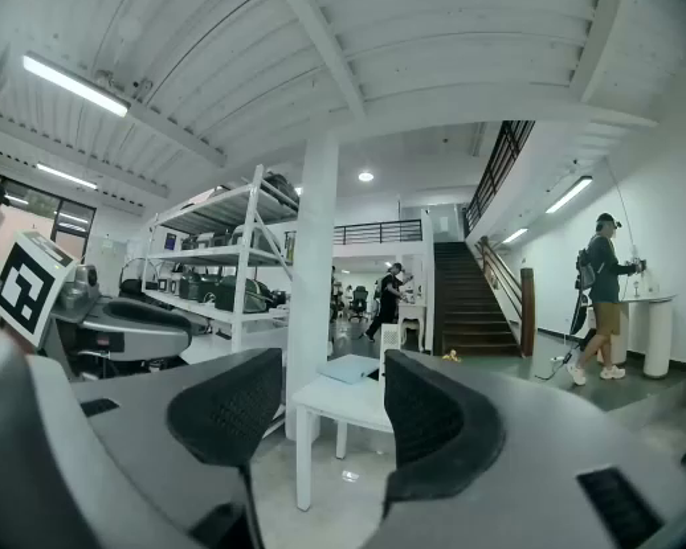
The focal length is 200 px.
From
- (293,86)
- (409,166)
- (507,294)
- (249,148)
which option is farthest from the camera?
(409,166)

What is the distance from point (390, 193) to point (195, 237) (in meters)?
7.191

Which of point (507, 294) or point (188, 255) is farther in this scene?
point (507, 294)

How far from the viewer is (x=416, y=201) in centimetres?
719.2

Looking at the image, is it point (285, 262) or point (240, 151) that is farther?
point (240, 151)

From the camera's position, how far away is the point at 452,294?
156.55 inches

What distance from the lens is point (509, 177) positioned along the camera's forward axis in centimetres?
248.3

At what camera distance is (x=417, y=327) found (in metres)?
3.295

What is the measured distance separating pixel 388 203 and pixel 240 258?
23.974 ft

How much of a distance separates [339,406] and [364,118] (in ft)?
6.688

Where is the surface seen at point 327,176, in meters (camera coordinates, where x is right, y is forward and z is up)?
(-0.126, 1.587, 0.834)

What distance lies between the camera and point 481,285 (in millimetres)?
3979

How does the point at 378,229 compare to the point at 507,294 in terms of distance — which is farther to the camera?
the point at 378,229

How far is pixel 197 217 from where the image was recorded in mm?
1665

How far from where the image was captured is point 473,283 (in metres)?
4.084

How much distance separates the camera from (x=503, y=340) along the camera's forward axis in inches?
104.15

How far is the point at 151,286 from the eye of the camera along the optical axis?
2026 millimetres

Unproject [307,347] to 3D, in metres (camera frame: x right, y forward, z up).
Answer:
(-0.247, 1.405, -0.526)

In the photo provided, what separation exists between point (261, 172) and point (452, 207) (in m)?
7.726

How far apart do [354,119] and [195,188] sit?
2.811 m

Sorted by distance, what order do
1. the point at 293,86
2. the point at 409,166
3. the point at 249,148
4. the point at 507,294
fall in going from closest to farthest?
the point at 293,86, the point at 249,148, the point at 507,294, the point at 409,166

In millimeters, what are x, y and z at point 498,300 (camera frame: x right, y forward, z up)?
(3178, 3587, -602)

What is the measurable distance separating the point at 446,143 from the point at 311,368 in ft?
24.188
